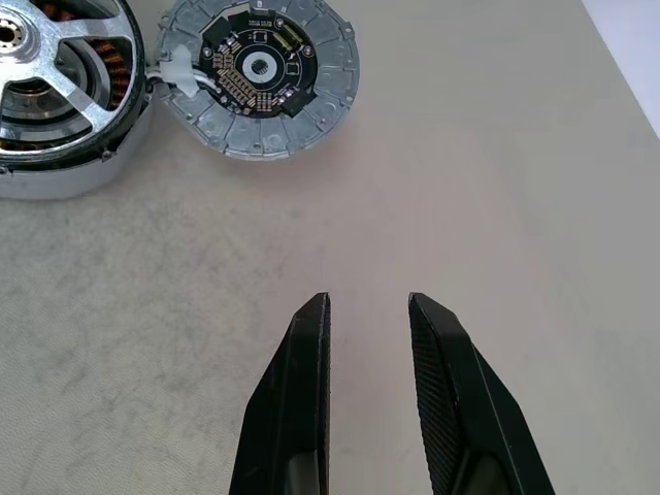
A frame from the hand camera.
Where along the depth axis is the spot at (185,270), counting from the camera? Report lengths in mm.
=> around 186mm
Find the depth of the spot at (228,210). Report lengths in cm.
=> around 20.2cm
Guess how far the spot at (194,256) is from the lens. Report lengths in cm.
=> around 18.9cm
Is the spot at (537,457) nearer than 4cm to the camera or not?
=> no
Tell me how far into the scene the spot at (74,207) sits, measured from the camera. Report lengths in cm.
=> around 17.1cm
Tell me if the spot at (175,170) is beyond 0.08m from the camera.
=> yes
